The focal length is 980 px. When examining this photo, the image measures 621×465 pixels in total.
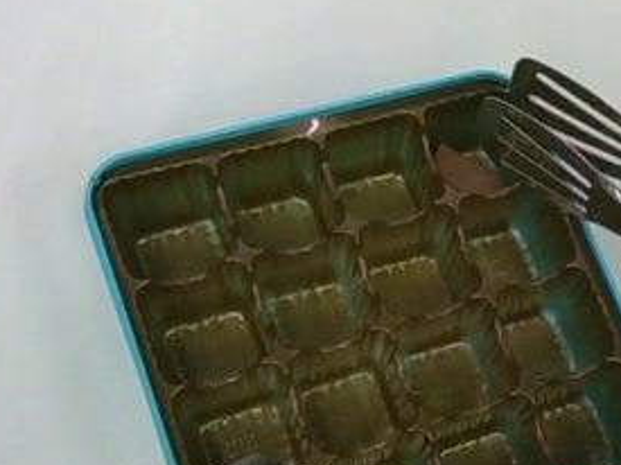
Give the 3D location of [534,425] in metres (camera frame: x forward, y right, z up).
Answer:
(0.400, 0.093, -0.081)

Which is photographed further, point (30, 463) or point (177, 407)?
point (30, 463)

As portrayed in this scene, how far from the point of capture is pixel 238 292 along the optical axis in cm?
41.9

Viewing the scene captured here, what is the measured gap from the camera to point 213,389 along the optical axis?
40.8 centimetres

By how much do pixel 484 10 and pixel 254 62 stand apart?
11.6 cm

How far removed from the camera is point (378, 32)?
49.4cm

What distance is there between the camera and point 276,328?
425 millimetres

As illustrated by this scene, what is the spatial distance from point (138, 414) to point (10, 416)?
0.047 meters

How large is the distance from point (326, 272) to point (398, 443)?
7.9 centimetres

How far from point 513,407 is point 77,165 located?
21.3 cm

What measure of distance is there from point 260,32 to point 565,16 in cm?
15.1

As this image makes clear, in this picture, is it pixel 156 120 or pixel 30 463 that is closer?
pixel 30 463

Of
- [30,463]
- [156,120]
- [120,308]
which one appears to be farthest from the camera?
[156,120]

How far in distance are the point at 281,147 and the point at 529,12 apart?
16.8 cm

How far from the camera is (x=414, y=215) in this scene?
415 mm

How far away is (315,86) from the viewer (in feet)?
1.582

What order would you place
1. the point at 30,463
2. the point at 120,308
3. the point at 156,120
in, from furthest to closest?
the point at 156,120
the point at 30,463
the point at 120,308

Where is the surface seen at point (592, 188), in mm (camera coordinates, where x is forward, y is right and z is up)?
(353, 103, 17)

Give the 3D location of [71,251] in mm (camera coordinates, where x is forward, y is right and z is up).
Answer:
(449, -94, -10)

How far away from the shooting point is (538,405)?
0.402 meters

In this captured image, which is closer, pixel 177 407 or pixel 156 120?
pixel 177 407

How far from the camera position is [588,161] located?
354 millimetres

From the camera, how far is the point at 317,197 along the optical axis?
428 mm
